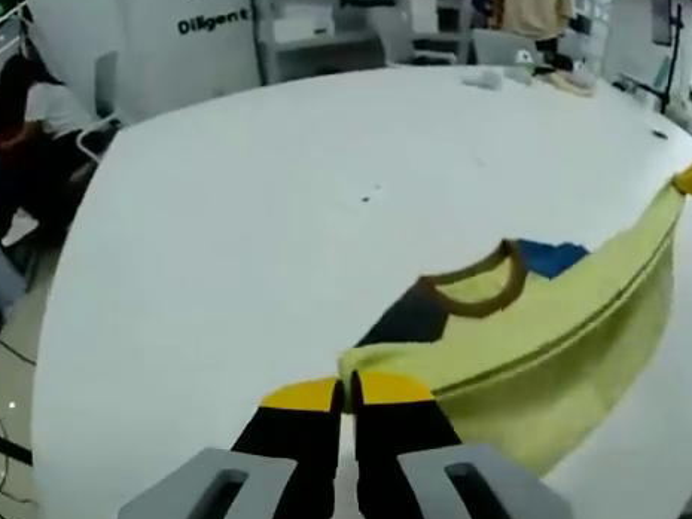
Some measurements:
| farther-by the spot at pixel (82, 173) vs the spot at pixel (237, 183) | 71.3 cm |
| the spot at pixel (420, 243) depth value | 35.8 cm |
| the white table at pixel (305, 214) depth value | 39.7 cm |
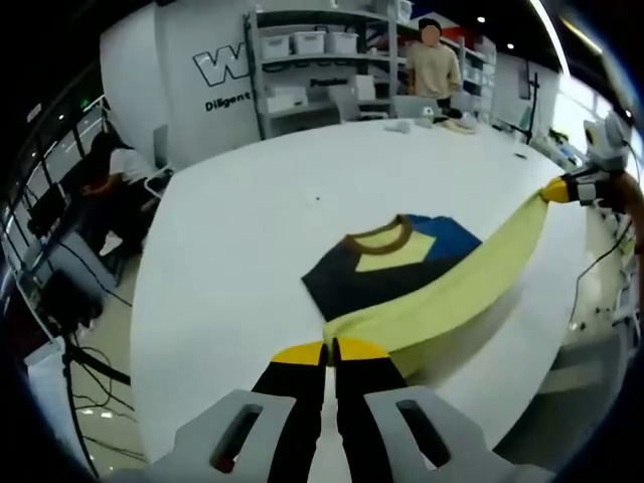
| the spot at pixel (251, 325) depth value | 28.2 cm |
| the spot at pixel (307, 116) depth value | 224.8 cm |
